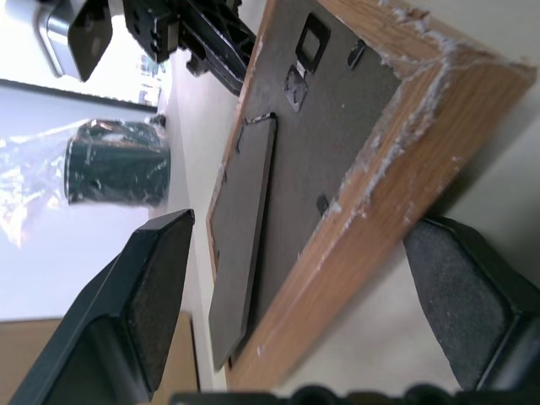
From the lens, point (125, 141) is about forty-seven centimetres away.
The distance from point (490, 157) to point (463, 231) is two centimetres.
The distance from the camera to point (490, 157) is eight centimetres.
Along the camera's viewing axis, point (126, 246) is seven centimetres out.
